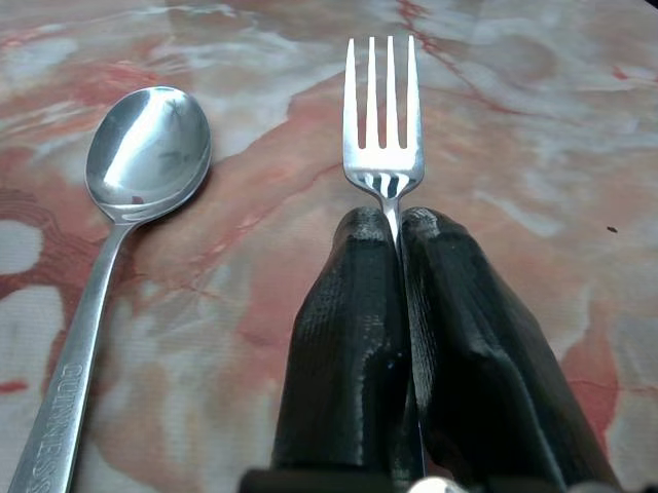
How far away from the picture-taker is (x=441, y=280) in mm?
66

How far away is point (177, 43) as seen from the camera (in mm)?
238

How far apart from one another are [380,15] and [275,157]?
18.7 cm

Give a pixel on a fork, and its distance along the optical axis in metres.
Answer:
[384,161], 0.132 metres

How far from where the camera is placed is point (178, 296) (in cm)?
11.9

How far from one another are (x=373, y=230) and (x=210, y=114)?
124 millimetres

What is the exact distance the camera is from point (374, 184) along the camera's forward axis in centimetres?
12.9

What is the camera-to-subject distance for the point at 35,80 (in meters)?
0.202

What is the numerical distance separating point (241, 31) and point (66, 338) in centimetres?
21.5

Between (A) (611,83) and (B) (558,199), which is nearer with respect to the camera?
(B) (558,199)

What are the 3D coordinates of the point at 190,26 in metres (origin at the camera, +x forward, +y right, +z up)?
(0.258, -0.086, 0.135)

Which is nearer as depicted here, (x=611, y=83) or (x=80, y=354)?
(x=80, y=354)

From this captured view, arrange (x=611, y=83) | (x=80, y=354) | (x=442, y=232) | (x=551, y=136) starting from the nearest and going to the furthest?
(x=442, y=232)
(x=80, y=354)
(x=551, y=136)
(x=611, y=83)

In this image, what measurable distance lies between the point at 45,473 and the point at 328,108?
0.164 metres

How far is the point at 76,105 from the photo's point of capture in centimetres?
18.4

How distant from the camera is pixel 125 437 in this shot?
9.2 cm

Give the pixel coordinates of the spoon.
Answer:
(143, 154)

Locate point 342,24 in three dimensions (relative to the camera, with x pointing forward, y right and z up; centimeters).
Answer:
(27.2, 1.0, 14.4)

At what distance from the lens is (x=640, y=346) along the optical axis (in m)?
0.113
